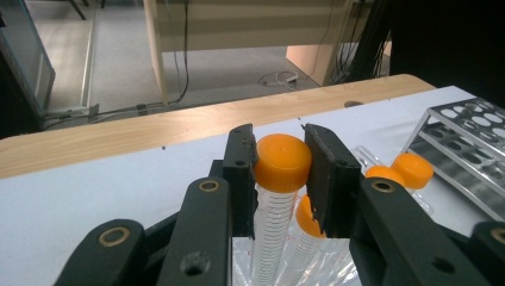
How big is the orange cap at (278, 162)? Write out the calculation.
Actual size ≈ 1.9 cm
Edges: (259, 161), (310, 166)
Size in the image = √((310 - 259)² + (166 - 161)²) = 51 px
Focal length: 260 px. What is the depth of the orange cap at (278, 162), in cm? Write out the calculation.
Depth = focal length · actual size / size in the image = 260 · 1.9 / 51 = 9.7 cm
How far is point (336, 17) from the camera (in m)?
1.58
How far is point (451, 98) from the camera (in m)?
0.50
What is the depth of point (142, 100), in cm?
161.0
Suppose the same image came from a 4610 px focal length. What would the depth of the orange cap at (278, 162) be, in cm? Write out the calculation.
Depth = focal length · actual size / size in the image = 4610 · 1.9 / 51 = 171.7 cm
